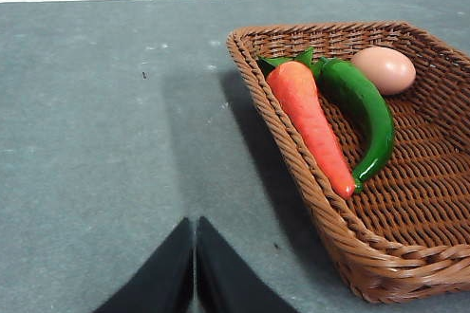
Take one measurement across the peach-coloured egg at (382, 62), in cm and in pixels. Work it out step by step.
True size ≈ 5.3 cm
Opposite edges: (368, 47), (407, 89)
Size in pixels = √((407 − 368)² + (89 − 47)²) = 57 px
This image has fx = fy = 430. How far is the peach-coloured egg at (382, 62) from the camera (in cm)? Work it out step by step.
Depth = focal length × true size ÷ size in pixels = 430 × 5.3 ÷ 57 = 40.0 cm
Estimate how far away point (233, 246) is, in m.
0.276
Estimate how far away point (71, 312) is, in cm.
23.6
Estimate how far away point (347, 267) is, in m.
0.226
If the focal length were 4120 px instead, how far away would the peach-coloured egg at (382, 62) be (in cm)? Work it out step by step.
Depth = focal length × true size ÷ size in pixels = 4120 × 5.3 ÷ 57 = 383.1 cm
